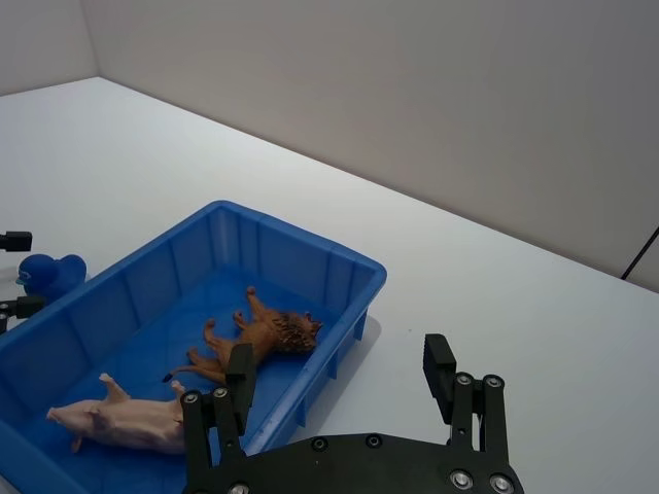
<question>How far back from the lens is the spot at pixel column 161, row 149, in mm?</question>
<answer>610 millimetres.</answer>
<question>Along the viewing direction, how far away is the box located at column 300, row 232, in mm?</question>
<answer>356 millimetres.</answer>
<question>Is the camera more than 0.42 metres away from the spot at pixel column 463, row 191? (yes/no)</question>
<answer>Yes.</answer>
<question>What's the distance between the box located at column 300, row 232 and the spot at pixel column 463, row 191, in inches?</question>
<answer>10.7 inches.</answer>
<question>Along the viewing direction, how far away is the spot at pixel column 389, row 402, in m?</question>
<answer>0.313 metres.</answer>
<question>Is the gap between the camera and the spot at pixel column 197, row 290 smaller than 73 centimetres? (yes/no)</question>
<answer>Yes.</answer>
